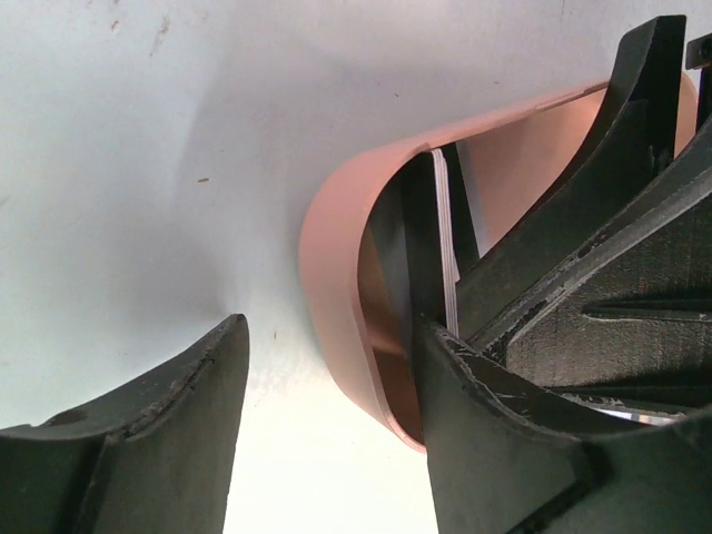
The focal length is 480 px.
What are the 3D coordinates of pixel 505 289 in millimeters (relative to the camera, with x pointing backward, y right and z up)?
(-159, 49, -7)

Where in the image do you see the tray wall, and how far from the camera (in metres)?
(329, 256), 0.139 metres

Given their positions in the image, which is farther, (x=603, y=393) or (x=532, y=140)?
(x=532, y=140)

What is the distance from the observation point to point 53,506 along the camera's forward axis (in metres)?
0.051

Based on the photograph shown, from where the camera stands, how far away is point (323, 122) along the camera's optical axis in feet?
0.534

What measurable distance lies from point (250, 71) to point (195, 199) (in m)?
0.044

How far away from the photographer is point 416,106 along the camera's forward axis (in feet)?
0.599

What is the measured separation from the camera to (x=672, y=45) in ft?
0.482

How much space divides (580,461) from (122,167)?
130mm

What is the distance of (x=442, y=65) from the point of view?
187mm

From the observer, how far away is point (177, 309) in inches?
5.67

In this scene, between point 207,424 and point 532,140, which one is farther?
point 532,140

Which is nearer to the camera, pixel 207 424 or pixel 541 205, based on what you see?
pixel 207 424

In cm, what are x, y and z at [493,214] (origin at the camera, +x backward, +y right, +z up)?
(-20.7, 5.9, 2.3)

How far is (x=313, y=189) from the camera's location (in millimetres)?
164

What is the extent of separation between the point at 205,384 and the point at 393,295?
9.8 cm

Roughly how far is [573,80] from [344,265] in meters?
0.170

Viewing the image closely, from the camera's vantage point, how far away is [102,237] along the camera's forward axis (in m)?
0.131
